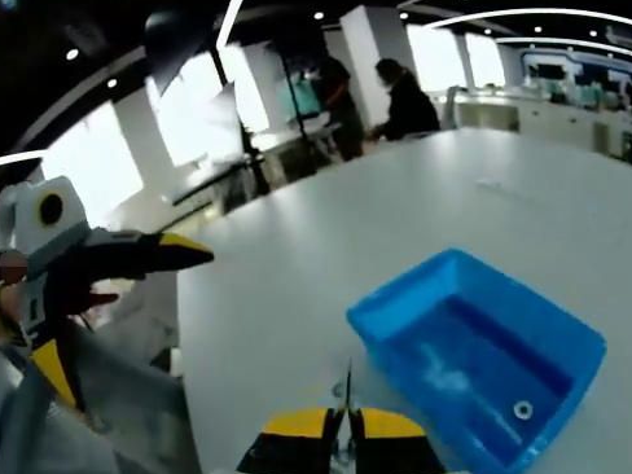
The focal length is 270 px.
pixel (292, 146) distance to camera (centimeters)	202.4
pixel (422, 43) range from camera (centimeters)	349.2
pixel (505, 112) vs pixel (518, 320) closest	pixel (518, 320)
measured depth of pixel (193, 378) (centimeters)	25.4
